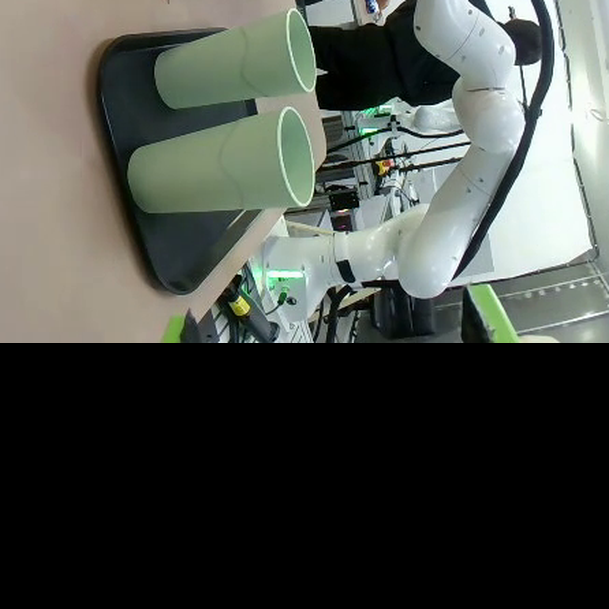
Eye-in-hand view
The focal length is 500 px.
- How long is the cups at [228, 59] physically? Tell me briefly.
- 17.0 cm, roughly.
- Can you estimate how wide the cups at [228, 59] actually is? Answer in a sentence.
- My estimate is 7.0 cm.
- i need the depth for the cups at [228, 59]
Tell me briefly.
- Looks like 46.0 cm.
